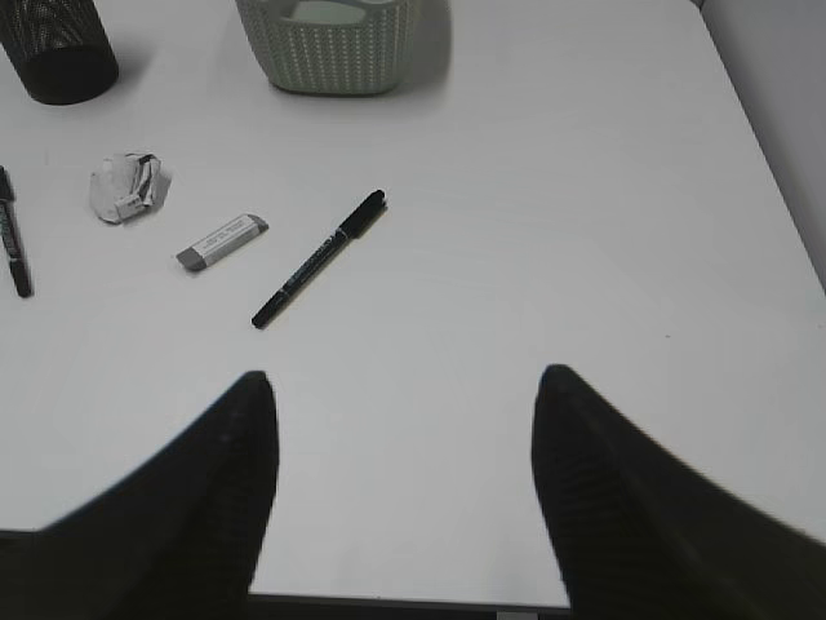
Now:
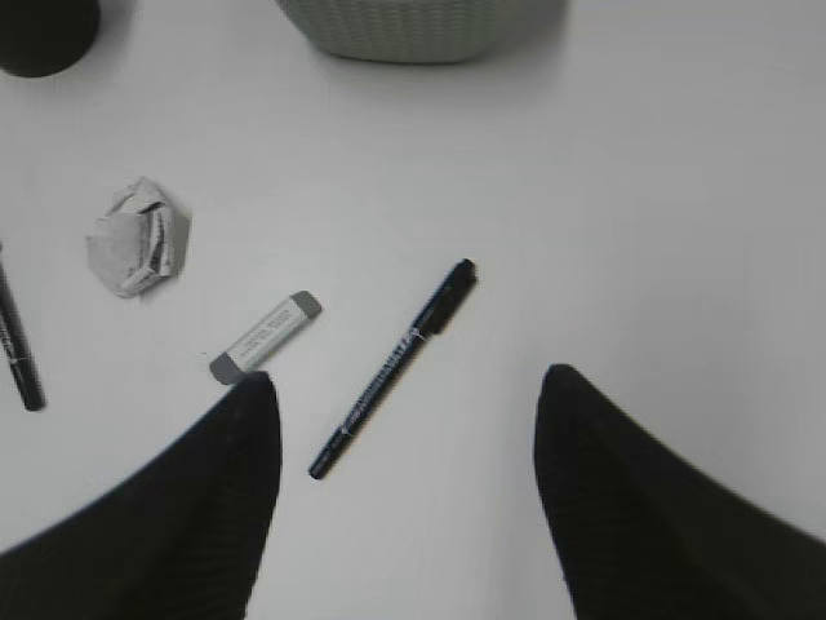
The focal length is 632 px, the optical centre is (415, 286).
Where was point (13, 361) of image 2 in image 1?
[12, 259]
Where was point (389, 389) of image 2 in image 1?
[319, 271]
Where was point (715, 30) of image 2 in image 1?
[544, 82]
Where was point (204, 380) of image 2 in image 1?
[170, 272]
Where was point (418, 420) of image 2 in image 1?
[342, 290]
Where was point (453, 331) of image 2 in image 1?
[368, 237]
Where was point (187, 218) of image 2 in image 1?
[168, 180]
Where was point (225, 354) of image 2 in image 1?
[190, 248]
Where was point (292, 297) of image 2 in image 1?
[246, 214]
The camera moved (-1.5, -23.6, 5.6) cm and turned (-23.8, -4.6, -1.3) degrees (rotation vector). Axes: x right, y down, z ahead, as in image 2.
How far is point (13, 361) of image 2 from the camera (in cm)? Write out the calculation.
Match in image 1: (12, 259)
Lens distortion: small
Corrected for the turn = (12, 259) rotated by (23.8, 4.6, 1.3) degrees = (44, -27)
Parallax in y = -27 - 361 = -388 px
Pixels from centre = -27 - 286 = -313 px
Depth = (focal length · move down - pixels from centre · move ahead) / parallax = (632 · (-23.6) - (-313) · 5.6) / (-388) = (-14915.2 - (-1752.8)) / (-388) = -13162.4 / (-388) = 33.9 cm
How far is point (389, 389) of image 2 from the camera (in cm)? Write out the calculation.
Match in image 1: (319, 271)
Lens distortion: small
Corrected for the turn = (319, 271) rotated by (23.8, 4.6, 1.3) degrees = (367, -11)
Parallax in y = -11 - 389 = -400 px
Pixels from centre = -11 - 286 = -297 px
Depth = (focal length · move down - pixels from centre · move ahead) / parallax = (632 · (-23.6) - (-297) · 5.6) / (-400) = (-14915.2 - (-1663.2)) / (-400) = -13252 / (-400) = 33.1 cm
